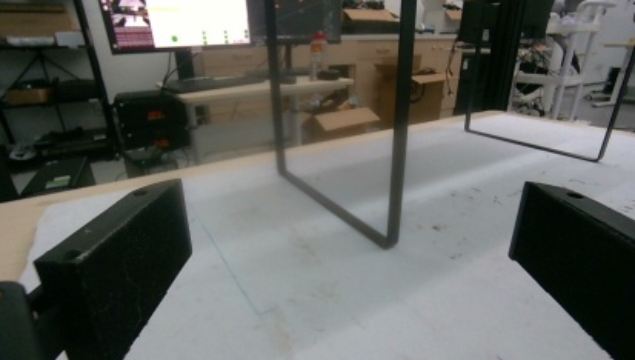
Report the depth value at pixel (68, 11). A rough figure will do. Say it as you would aloud. two hundred twenty-four centimetres
Okay, pixel (606, 191) versus pixel (46, 119): which one's closer to the camera? pixel (606, 191)
How far is it from pixel (282, 251) over to pixel (97, 13)? A rough figure will do. Say it as you would aloud. two hundred ninety-five centimetres
